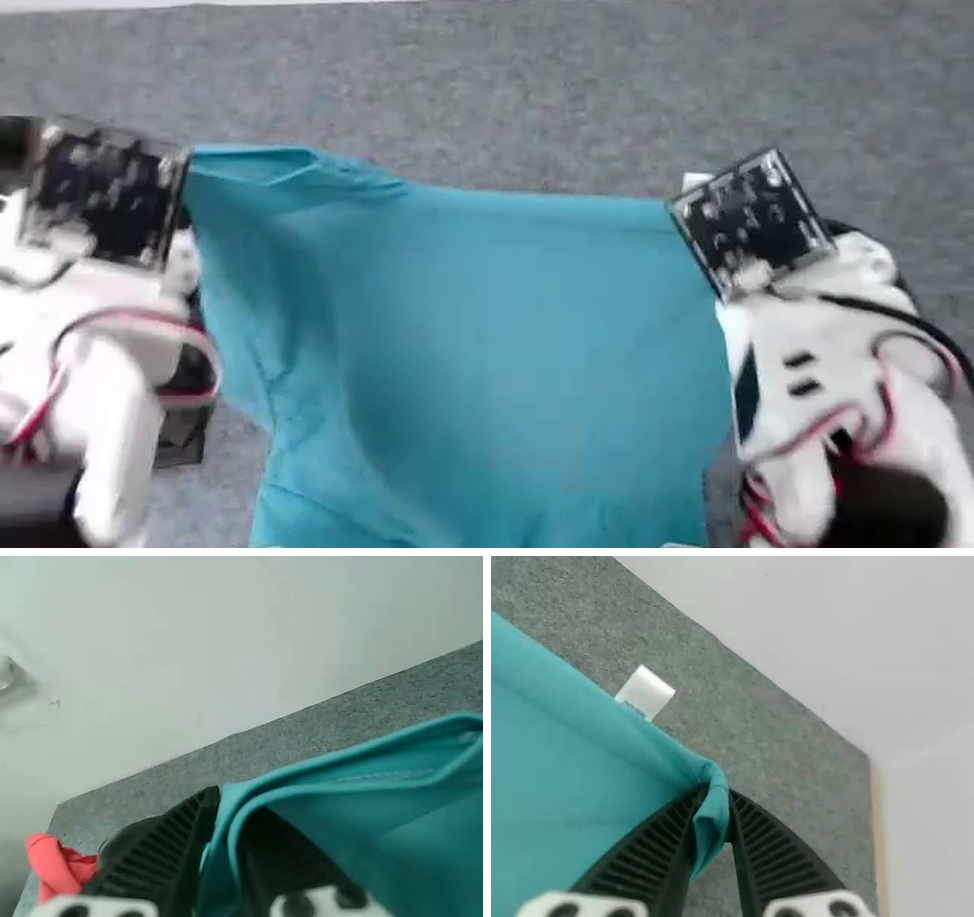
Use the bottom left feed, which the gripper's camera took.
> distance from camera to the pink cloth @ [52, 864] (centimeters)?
34.6
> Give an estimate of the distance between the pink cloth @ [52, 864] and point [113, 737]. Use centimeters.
26.2
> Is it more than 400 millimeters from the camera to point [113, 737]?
yes
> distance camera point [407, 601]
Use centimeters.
45.9
